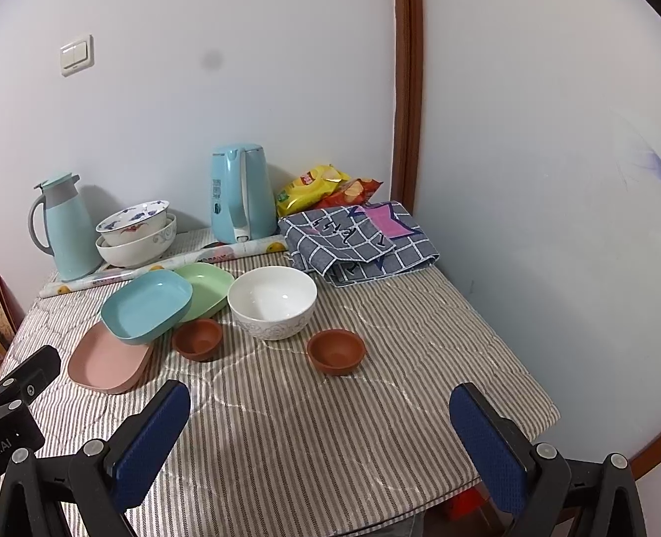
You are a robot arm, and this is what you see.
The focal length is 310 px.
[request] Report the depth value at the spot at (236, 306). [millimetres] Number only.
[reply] 399
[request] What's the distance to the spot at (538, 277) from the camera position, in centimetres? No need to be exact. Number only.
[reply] 45
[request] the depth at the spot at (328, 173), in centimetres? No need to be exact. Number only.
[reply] 68
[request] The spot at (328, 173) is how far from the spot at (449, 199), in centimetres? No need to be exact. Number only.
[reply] 29
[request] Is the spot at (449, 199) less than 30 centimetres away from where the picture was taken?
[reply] No
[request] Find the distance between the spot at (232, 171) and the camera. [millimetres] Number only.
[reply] 514
